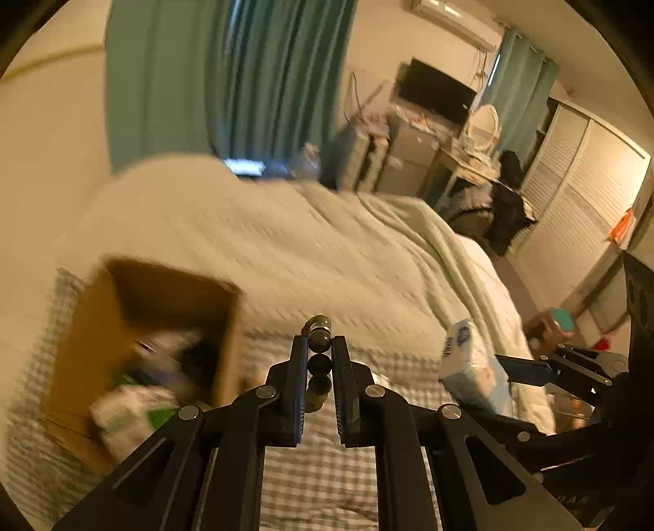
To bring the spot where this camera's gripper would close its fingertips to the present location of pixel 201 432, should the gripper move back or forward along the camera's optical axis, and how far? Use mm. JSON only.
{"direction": "back", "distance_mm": 74}

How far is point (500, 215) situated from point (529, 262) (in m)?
1.115

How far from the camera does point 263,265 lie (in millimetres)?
501

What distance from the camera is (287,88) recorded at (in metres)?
1.606

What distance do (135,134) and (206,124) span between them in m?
0.719

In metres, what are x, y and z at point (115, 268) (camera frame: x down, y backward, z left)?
(-0.013, -0.275, 0.294)

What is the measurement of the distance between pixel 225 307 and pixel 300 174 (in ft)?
5.333

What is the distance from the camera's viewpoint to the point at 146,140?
79.6cm

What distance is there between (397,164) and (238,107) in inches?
55.63

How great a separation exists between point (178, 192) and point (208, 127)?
120.4cm

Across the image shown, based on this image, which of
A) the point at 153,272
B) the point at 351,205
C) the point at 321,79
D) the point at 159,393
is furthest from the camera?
the point at 321,79

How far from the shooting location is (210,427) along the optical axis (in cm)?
6.0

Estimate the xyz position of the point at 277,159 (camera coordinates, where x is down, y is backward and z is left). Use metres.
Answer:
(-1.090, -2.116, 0.380)

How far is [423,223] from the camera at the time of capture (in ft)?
2.251

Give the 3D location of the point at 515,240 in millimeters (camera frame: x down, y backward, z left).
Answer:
(-402, -2095, -2133)

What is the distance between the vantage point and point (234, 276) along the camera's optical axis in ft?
1.520

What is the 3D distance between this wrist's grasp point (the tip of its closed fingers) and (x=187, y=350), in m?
0.246

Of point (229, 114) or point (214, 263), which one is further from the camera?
point (229, 114)

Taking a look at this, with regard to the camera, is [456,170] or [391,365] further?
[456,170]

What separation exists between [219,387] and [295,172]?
1.778m

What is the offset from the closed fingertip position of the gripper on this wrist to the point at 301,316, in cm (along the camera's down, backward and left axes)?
(3.3, -30.5, 3.1)

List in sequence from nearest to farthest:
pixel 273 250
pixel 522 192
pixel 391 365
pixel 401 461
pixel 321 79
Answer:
pixel 401 461, pixel 391 365, pixel 273 250, pixel 321 79, pixel 522 192

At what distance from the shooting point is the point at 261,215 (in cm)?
58.8

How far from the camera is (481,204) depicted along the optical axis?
1.483 meters

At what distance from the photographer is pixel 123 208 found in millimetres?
455

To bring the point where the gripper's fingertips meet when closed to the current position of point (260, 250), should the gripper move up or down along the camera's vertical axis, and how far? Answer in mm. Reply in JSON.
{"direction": "up", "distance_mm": 95}
